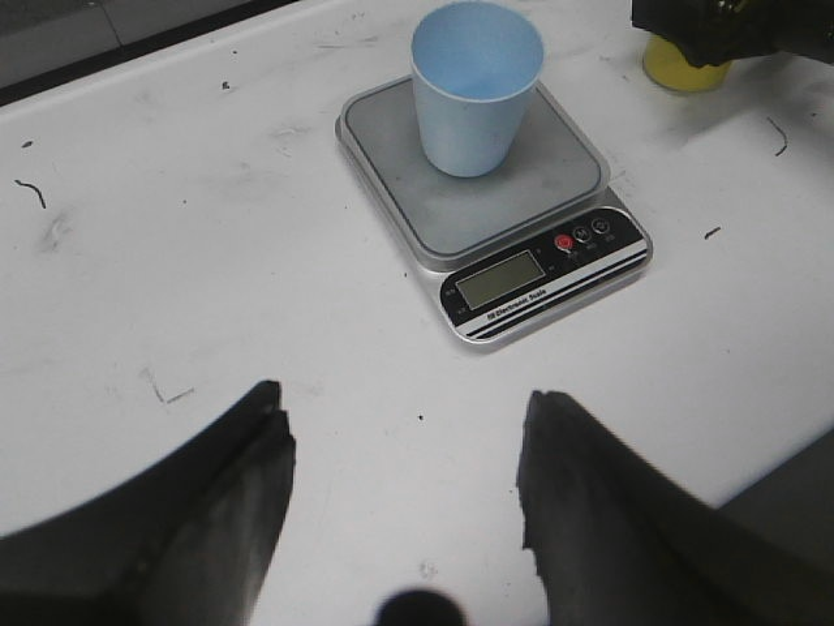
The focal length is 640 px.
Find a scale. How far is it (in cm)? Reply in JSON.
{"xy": [514, 247], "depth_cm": 40.7}
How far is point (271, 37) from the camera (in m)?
0.523
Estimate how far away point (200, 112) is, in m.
0.485
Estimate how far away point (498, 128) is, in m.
0.363
